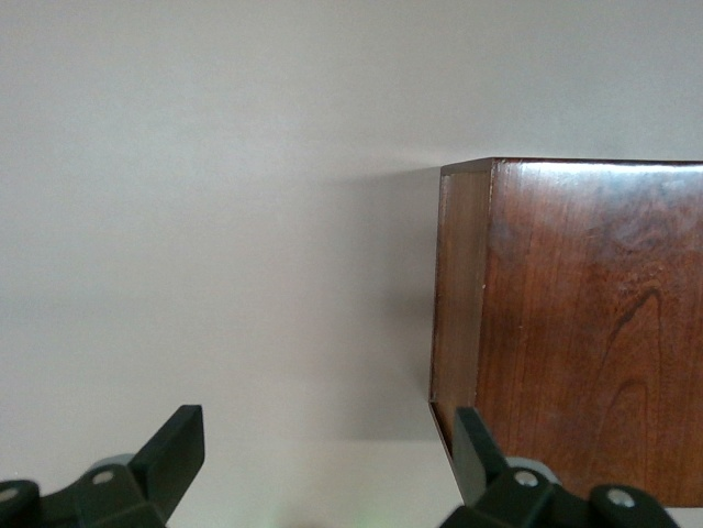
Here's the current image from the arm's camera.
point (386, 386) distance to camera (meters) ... 0.633
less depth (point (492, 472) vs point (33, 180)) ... point (492, 472)
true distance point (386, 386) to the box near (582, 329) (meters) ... 0.313
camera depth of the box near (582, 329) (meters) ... 0.396
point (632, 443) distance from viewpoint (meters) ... 0.420
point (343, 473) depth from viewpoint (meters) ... 0.659
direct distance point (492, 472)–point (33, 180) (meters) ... 0.680
